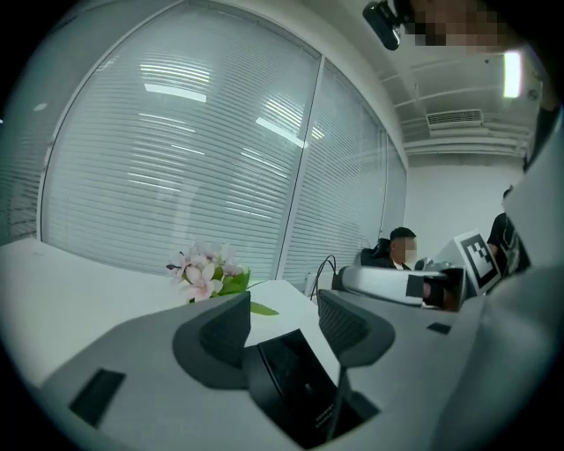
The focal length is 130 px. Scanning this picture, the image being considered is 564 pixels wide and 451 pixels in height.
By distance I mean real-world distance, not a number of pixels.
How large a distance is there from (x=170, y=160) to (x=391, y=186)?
193.4 centimetres

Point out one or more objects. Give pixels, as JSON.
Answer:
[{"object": "telephone", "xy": [295, 378]}]

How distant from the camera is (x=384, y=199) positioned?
46.12 inches

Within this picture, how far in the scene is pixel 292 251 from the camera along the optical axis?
2.051 feet

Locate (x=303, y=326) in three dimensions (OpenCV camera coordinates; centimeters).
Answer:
(5.5, 26.2, 29.6)

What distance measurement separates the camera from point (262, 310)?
7.62 inches

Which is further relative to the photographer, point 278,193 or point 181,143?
point 278,193

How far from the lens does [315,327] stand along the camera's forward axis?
0.298m

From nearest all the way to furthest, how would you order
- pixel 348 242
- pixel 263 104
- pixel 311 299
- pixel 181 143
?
1. pixel 181 143
2. pixel 263 104
3. pixel 311 299
4. pixel 348 242

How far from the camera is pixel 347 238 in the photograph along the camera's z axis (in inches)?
33.89

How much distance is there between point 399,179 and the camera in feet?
4.885

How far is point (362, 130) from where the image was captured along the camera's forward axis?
0.875 meters

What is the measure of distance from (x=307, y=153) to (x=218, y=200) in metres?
0.452

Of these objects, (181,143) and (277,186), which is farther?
(277,186)

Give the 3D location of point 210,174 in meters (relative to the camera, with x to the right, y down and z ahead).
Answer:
(-0.253, -0.179, 0.416)

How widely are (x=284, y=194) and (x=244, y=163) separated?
0.690ft

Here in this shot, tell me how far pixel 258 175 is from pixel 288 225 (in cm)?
24.4

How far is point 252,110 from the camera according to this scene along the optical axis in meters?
0.446
